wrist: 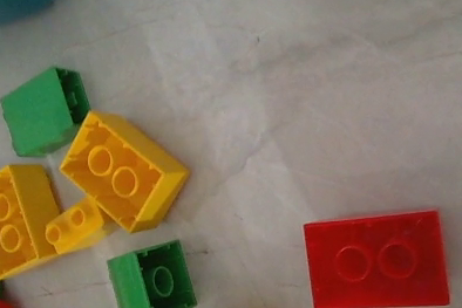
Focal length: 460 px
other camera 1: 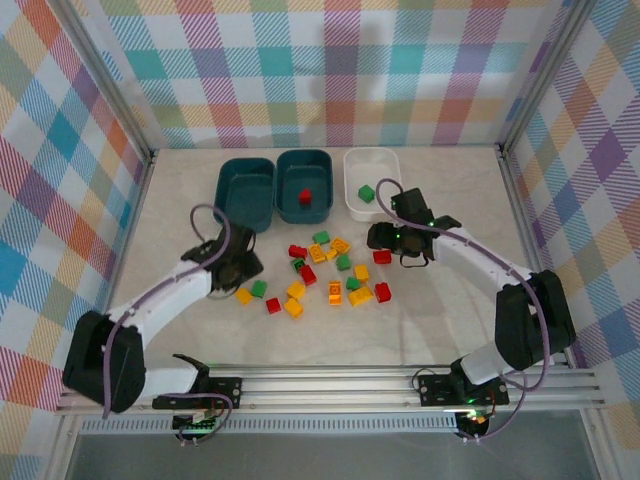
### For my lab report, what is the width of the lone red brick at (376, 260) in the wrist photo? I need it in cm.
3.2cm

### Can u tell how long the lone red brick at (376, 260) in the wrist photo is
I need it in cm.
4.8cm

